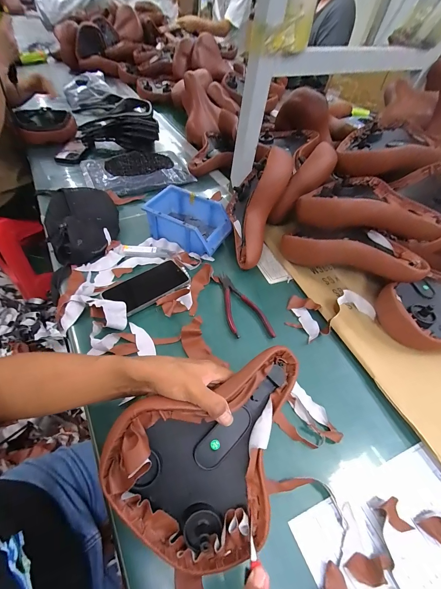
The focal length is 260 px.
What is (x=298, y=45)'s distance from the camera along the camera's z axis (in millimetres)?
575

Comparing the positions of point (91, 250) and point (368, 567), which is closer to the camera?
point (368, 567)

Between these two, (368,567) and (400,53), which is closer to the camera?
(368,567)

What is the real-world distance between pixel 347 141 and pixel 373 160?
0.12 meters

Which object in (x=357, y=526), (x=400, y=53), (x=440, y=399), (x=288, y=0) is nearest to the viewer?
(x=357, y=526)

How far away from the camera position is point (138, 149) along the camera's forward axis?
895 millimetres

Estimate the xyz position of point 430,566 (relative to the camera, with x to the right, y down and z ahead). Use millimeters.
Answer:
(240, 316, 301)

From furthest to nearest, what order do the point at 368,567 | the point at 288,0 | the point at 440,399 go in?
the point at 288,0, the point at 440,399, the point at 368,567

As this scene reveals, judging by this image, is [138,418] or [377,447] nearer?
[138,418]

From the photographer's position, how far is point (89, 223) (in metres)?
0.55

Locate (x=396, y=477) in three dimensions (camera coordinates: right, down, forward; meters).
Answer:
(0.235, 0.251, 0.356)

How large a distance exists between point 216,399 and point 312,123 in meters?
0.93

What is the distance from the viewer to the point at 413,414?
403mm

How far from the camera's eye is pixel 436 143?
1.971ft

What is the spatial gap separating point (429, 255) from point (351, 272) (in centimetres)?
14.1

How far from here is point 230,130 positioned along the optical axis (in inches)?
35.11

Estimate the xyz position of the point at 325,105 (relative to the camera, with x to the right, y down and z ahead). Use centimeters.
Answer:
(29.8, -54.5, 81.5)

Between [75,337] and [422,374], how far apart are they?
0.60 meters

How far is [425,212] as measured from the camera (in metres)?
0.49

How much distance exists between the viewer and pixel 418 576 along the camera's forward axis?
11.54 inches

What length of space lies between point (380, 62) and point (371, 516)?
0.98m

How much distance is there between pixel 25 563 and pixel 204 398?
0.19 meters

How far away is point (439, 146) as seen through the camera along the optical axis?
59.5 cm
